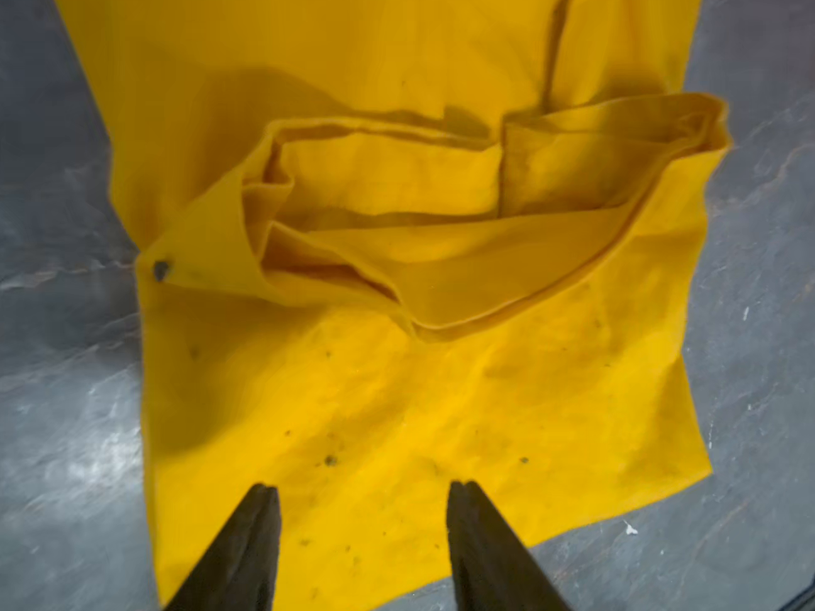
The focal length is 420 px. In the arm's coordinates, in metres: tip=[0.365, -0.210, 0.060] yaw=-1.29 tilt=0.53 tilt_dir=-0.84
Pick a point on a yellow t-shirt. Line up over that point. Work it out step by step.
Yellow t-shirt: pixel (385, 66)
Spot straight below the gripper: (307, 410)
Offset right in the image ≈ 0.025 m
Offset up in the image ≈ 0.092 m
Image right, in the arm's axes = (cos(yaw), sin(yaw)) = (cos(-1.29), sin(-1.29)) = (0.277, -0.961)
Image up, in the arm's axes = (-sin(yaw), cos(yaw)) = (0.961, 0.277)
Move = offset right · image right + offset up · image up = 0.025 · (0.277, -0.961) + 0.092 · (0.961, 0.277) = (0.095, 0.001) m
Target = tip + move = (0.365, -0.210) + (0.095, 0.001) = (0.460, -0.209) m
Length of the move = √(0.095² + 0.001²) = 0.095 m
Already lined up (within 0.02 m)? 0.095 ≥ 0.02, so no
